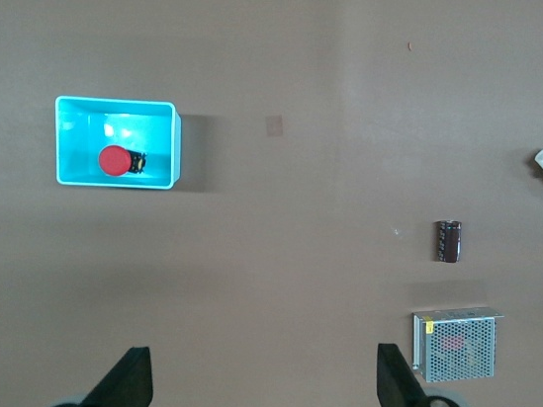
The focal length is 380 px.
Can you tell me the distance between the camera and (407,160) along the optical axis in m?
0.57

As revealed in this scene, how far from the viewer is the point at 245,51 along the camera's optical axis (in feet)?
1.81

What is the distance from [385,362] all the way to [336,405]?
0.55 m

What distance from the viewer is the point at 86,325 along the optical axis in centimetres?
58.6

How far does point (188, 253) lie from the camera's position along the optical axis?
0.58 m

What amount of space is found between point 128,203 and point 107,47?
0.22 metres

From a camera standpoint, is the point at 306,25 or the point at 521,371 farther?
the point at 521,371

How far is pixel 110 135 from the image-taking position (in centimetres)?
56.0

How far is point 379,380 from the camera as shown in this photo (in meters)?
0.14

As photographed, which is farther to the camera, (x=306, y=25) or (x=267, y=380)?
(x=267, y=380)

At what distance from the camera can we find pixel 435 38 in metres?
0.56

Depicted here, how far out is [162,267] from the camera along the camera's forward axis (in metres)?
0.58

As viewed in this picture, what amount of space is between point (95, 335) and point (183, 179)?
0.900 feet

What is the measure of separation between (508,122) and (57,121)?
0.64 m

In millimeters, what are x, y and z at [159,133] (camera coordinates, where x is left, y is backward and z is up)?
(160, -561, 100)

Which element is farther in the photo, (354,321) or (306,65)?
(354,321)

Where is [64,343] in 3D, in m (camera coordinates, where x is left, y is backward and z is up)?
(0.312, -0.589, -0.212)

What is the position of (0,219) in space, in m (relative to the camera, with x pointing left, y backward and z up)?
(0.390, -0.568, -0.024)

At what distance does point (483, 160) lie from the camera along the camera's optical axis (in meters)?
0.57

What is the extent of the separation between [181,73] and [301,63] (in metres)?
0.17

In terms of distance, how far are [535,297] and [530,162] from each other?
222 mm
